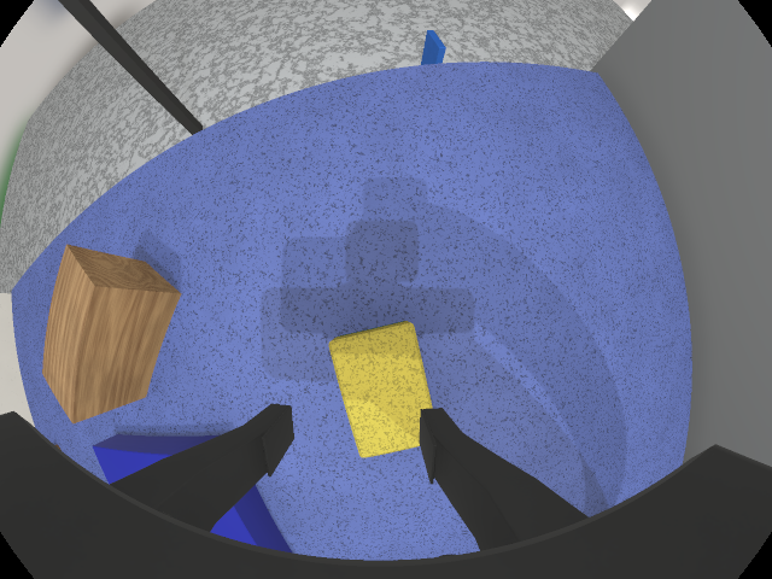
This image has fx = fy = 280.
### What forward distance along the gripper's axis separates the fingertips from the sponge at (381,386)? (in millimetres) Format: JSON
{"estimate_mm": 70}

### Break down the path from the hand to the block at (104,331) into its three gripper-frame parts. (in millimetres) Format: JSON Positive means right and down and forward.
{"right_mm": -179, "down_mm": -26, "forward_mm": 24}

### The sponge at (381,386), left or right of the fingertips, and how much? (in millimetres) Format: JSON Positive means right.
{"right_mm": 11}

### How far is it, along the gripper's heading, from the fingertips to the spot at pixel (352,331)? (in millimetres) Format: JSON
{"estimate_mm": 102}

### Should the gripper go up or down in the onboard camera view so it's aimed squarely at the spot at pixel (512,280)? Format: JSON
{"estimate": "up"}

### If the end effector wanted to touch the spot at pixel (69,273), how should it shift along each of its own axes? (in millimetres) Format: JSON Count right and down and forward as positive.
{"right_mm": -204, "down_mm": -65, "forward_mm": 6}

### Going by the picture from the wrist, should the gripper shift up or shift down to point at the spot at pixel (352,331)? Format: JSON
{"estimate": "up"}

